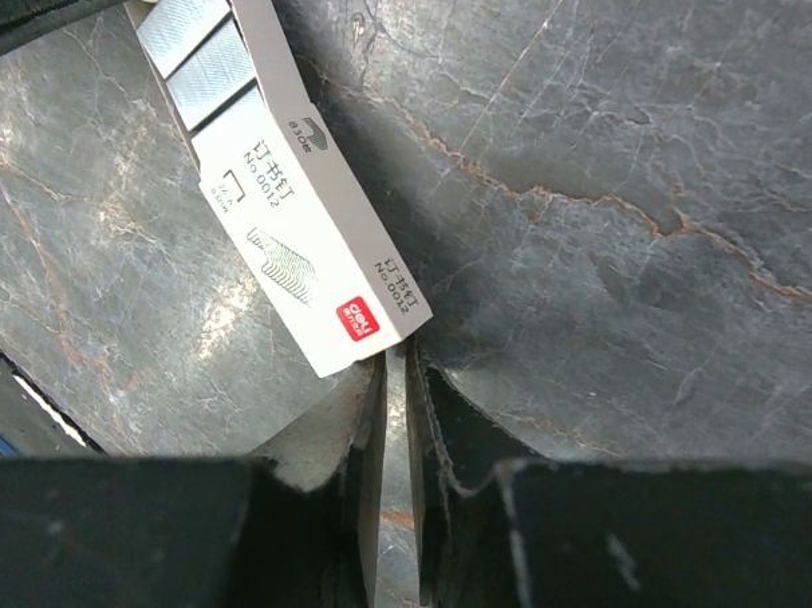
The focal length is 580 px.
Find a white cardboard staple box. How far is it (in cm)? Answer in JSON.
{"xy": [280, 186], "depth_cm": 12.1}
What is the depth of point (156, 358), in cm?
20.6
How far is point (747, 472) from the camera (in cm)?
3.4
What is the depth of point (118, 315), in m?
0.20
